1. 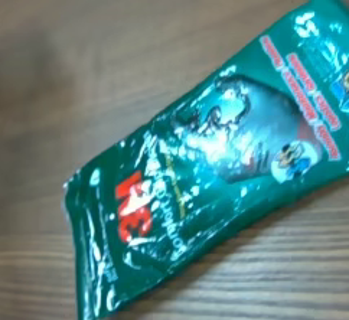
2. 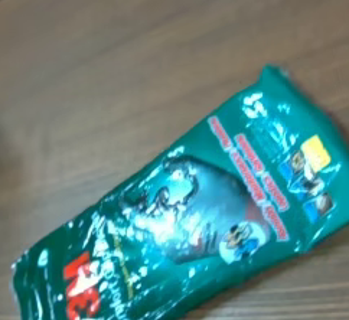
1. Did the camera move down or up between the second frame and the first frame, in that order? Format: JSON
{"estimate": "down"}
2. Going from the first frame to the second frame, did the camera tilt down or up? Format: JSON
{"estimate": "up"}
